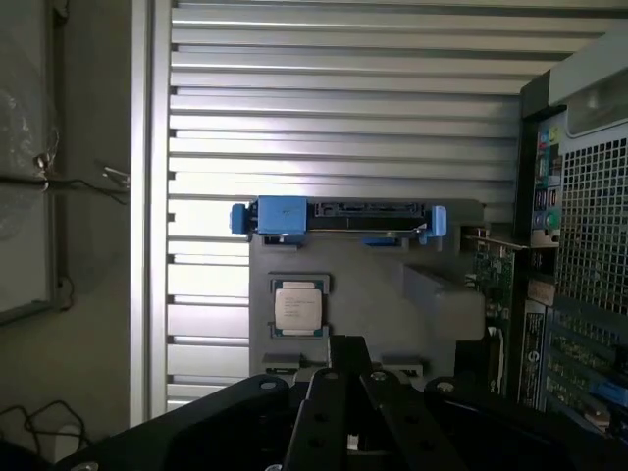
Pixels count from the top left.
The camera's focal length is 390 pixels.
> Hey, which is nearer the camera, the point at (351, 227) or the point at (174, 141)? Tell me briefly.
The point at (351, 227) is closer to the camera.
> Between the point at (280, 350) and the point at (127, 235), which is nearer the lens? Tell me briefly.
The point at (280, 350) is closest.
> checking depth order, the point at (86, 115) or the point at (301, 157) nearer the camera? Tell me briefly.
Should be the point at (301, 157).
> the depth at the point at (382, 151) (millimetres)? Tell me briefly.
Estimated at 363 mm.
> Estimate, in the real 3D scene, the distance from the point at (127, 235) to the point at (280, 350). [millimetres] Tell me briefly.
1008 mm
